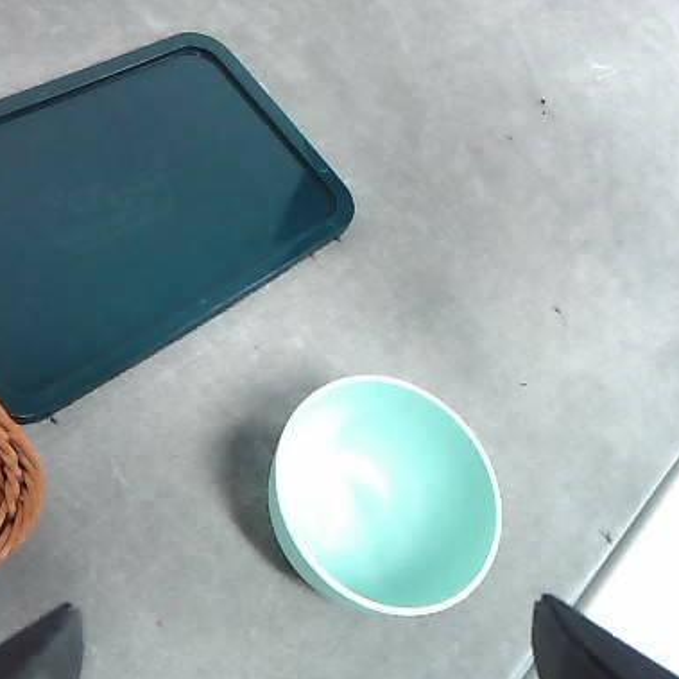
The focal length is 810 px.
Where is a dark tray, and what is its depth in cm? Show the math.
Position in the image: (92, 212)
Opposite edges: (23, 89), (178, 339)
Span in the image = √((178 - 23)² + (339 - 89)²) = 294 px
Actual span ≈ 17.1 cm
Depth = focal length · actual span / span in the image = 810 · 17.1 / 294 = 47.1 cm
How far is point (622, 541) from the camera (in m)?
0.509
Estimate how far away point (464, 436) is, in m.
0.423
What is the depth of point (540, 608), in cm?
12.0
